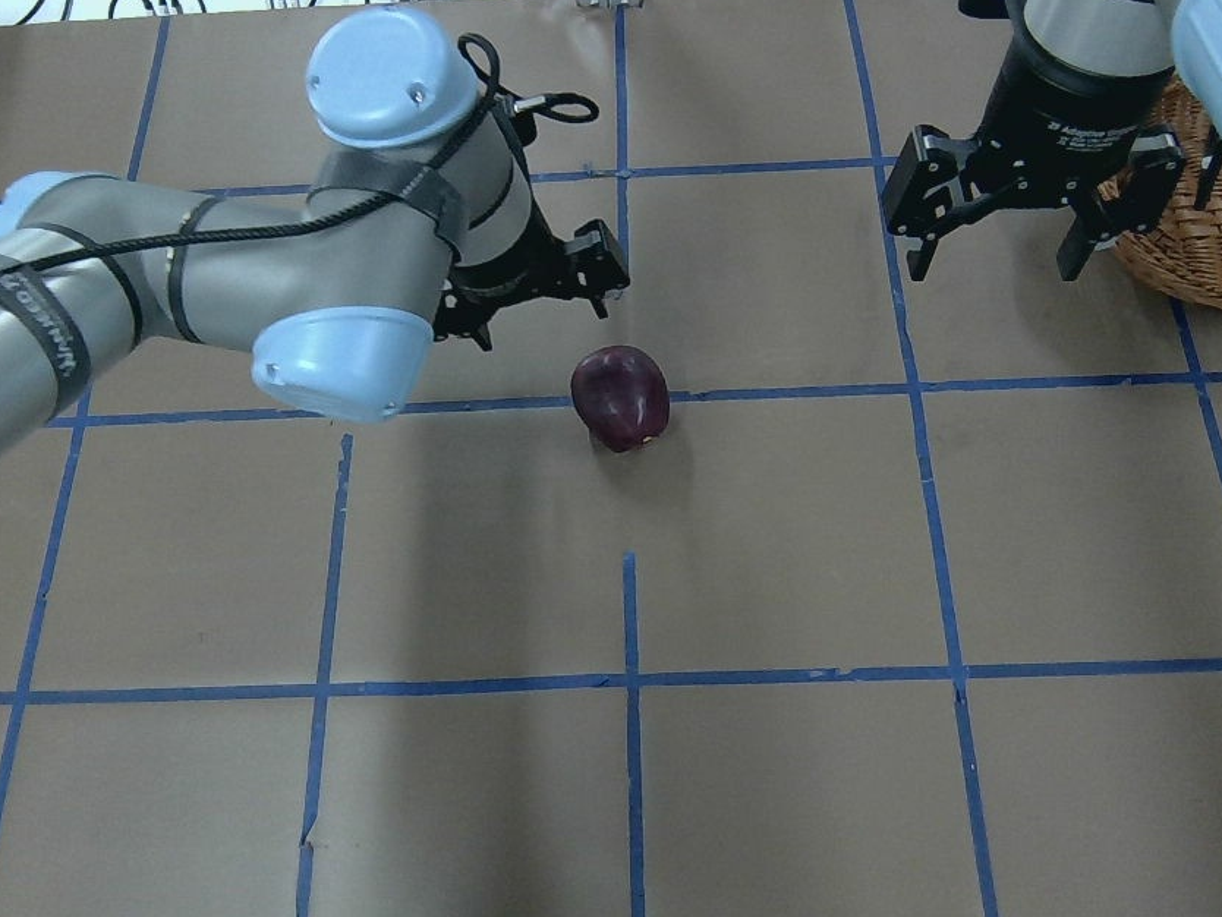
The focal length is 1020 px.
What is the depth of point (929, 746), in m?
0.752
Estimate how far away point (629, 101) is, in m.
1.019
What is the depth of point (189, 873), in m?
0.744
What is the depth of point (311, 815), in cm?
75.6
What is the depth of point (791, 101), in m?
1.003
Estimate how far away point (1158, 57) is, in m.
0.452
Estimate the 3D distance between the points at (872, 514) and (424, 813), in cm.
41.7
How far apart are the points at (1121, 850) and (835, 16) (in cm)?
79.3
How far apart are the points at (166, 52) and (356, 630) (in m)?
0.675
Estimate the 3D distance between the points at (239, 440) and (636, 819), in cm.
46.1
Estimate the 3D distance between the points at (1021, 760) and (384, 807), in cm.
46.9
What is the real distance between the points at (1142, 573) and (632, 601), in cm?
39.9
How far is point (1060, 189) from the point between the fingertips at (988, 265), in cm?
8.9
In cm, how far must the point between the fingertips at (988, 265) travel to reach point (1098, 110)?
16.0
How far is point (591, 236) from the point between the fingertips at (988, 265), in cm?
25.1
